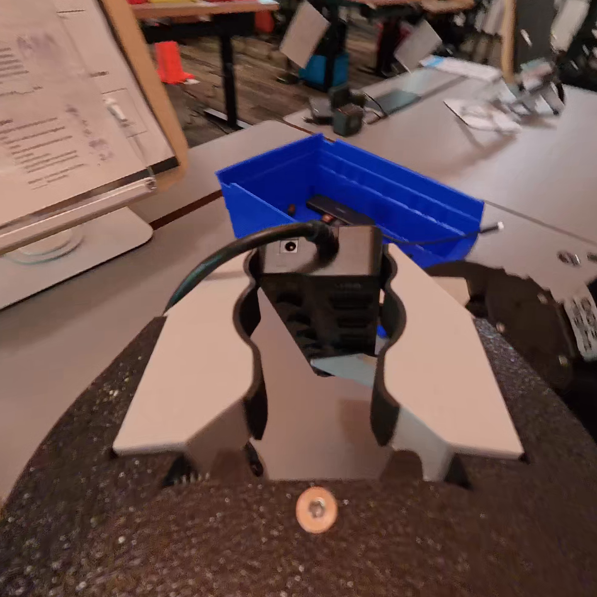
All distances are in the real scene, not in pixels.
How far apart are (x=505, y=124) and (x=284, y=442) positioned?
1.068 metres

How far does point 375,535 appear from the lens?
0.160 feet

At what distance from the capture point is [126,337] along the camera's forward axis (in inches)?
14.93

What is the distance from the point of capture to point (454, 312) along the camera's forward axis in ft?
0.305

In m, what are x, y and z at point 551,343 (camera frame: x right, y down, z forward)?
(0.156, 0.027, 0.197)

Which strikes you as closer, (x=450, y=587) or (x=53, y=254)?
(x=450, y=587)

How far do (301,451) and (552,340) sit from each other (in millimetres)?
217

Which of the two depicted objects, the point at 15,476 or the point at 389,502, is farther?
the point at 15,476

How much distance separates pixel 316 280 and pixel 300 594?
8.8 cm

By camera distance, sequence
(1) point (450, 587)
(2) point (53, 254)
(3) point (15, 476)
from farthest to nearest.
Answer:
(2) point (53, 254) → (3) point (15, 476) → (1) point (450, 587)

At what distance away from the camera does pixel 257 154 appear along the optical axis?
0.685 meters

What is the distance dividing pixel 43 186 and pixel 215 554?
0.397 metres

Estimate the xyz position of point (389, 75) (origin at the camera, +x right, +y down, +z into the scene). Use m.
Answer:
(1.100, -2.698, 3.802)

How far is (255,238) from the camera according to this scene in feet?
0.357

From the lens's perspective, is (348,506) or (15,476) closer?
(348,506)

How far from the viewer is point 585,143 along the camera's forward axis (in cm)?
85.8

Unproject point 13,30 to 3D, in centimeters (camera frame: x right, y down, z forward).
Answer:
(-25.7, -24.4, 30.7)

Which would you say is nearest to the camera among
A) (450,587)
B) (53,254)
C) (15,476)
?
(450,587)

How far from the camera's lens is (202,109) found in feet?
8.499

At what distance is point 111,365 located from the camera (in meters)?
0.083

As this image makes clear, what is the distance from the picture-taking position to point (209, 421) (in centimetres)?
6.9

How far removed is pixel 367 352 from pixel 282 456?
0.171 meters

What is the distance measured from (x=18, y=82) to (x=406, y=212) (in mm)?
461
